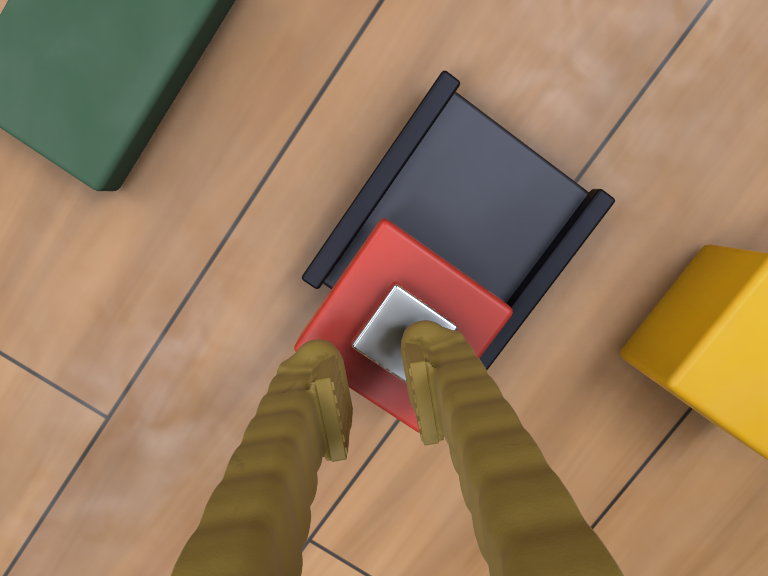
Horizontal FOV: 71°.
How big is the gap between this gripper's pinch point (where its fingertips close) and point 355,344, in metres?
0.021

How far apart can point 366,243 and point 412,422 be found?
89mm

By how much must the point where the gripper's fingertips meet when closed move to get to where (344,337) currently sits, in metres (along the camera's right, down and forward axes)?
(-0.015, -0.016, 0.022)

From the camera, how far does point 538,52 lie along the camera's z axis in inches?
11.21

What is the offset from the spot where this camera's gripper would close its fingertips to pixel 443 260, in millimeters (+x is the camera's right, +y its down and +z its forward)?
(31, -52, 19)

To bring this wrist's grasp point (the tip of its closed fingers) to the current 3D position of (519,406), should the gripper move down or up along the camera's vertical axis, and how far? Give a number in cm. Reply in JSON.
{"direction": "down", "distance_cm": 3.1}

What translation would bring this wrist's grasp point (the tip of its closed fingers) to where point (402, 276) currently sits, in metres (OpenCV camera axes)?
(0.012, -0.045, 0.017)

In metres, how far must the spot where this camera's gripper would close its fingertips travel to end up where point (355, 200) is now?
0.091

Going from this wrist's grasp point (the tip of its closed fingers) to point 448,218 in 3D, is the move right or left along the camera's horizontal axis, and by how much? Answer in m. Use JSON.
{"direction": "right", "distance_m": 0.037}

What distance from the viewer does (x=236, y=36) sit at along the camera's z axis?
279 millimetres

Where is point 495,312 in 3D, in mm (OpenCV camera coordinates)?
(52, 11, 252)

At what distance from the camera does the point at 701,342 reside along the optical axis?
25.8 cm

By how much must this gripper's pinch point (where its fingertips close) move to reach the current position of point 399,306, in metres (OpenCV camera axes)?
(0.010, -0.031, 0.010)

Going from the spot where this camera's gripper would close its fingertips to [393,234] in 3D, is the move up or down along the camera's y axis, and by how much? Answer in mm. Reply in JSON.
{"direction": "up", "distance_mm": 64}

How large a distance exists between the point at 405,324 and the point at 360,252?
39mm

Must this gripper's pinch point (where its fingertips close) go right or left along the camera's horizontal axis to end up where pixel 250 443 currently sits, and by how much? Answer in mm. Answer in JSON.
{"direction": "left", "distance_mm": 36}

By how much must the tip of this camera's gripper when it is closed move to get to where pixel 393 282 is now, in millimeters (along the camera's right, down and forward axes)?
(7, -42, 14)

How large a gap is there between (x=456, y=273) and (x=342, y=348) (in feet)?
0.209

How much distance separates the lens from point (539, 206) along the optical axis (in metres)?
0.281

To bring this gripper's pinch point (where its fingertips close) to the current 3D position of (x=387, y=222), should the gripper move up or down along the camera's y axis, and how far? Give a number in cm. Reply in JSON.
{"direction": "up", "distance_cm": 6.9}
